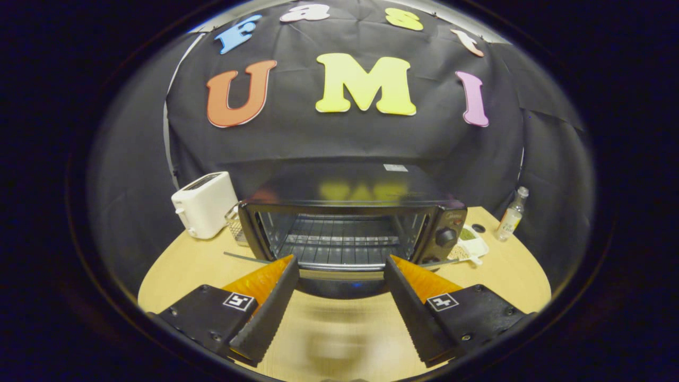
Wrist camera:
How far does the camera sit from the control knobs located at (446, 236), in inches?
8.6 in or so.
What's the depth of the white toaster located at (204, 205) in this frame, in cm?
It's about 34.6 cm away.
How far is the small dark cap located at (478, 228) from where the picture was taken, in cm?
The depth is 39.6 cm.
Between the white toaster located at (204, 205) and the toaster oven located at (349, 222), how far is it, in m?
Somewhere around 0.404 m.
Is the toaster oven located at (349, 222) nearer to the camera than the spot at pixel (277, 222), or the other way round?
Going with the spot at pixel (277, 222).
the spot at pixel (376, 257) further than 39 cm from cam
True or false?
False.
